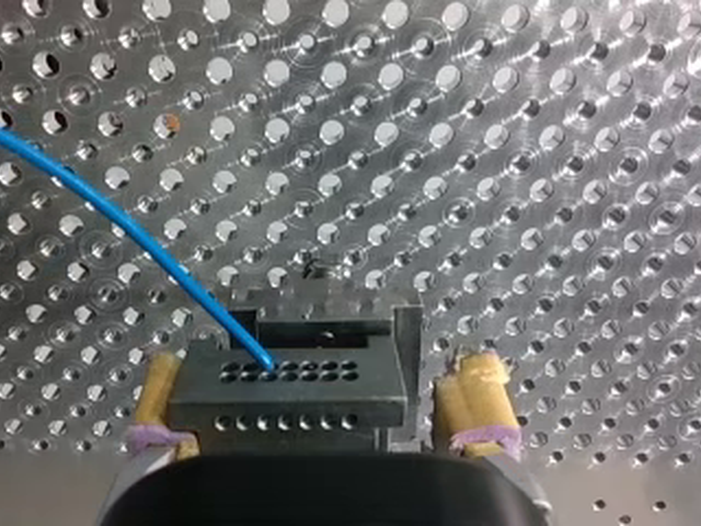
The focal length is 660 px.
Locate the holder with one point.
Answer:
(334,305)

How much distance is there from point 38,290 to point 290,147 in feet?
0.400

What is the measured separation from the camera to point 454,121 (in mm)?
250

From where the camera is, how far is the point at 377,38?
236 millimetres

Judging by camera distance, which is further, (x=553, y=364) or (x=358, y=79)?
(x=553, y=364)

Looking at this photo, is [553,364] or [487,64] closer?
[487,64]

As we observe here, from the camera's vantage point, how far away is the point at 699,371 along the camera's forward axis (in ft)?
0.985

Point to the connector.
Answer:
(290,386)

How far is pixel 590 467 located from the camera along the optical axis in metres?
0.322

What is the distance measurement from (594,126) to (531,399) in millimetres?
125

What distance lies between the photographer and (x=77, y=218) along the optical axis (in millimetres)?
257

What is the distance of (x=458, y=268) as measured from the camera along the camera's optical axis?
0.902ft

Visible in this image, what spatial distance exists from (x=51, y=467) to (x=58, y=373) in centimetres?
5.6

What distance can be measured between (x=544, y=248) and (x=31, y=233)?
206 mm

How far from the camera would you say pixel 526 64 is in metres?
0.243

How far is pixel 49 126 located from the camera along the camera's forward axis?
24.2 cm

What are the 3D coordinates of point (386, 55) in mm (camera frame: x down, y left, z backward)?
(-74, -13, -239)

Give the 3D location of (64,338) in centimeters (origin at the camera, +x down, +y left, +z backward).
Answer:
(3.3, 12.4, -28.0)
